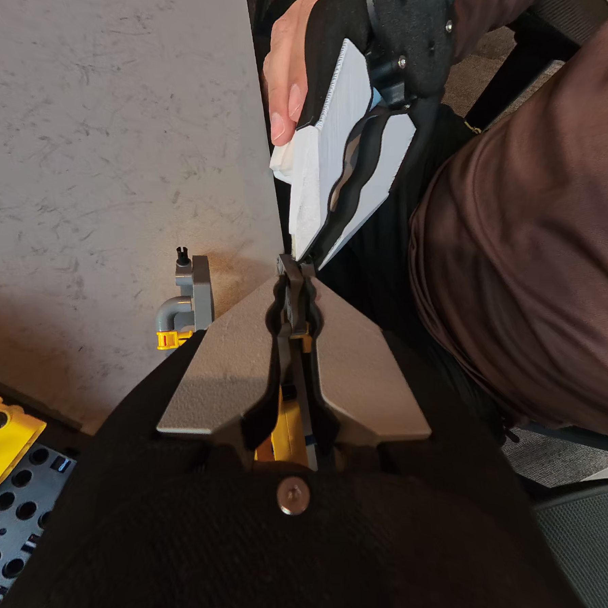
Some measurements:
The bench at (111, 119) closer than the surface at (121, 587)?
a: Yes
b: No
b
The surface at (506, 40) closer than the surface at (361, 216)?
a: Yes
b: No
b
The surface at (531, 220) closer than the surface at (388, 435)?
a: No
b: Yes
a
